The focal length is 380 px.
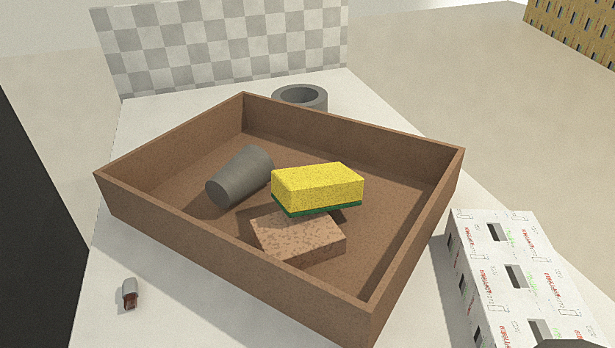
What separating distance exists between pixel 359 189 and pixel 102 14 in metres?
0.677

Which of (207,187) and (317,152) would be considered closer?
(207,187)

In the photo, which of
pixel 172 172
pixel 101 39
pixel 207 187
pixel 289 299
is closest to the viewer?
pixel 289 299

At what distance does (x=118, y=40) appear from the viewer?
818 mm

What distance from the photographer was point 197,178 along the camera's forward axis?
0.597 m

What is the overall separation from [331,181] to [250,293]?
0.526 feet

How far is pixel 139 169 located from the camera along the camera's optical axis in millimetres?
546

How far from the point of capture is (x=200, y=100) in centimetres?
84.7

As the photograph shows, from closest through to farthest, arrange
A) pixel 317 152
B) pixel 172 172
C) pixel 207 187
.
1. pixel 207 187
2. pixel 172 172
3. pixel 317 152

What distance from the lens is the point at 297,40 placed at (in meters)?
0.934

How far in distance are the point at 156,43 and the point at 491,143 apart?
2.137 metres

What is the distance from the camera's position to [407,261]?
38.5 centimetres

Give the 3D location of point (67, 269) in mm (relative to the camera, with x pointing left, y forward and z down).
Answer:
(583, 913, 233)

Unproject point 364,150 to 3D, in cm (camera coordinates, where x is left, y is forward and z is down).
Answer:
(-9.1, 60.1, -3.7)

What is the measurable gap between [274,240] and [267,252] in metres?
0.019

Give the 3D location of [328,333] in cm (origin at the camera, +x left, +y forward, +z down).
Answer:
(-2.1, 36.7, 15.6)

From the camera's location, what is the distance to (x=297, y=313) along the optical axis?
1.252ft

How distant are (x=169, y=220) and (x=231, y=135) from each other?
11.30 inches

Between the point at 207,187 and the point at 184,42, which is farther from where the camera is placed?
the point at 184,42

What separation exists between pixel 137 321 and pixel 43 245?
0.586 metres

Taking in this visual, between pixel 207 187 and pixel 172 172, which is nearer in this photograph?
pixel 207 187

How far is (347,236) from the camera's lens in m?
0.483

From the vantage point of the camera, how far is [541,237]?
0.414 metres
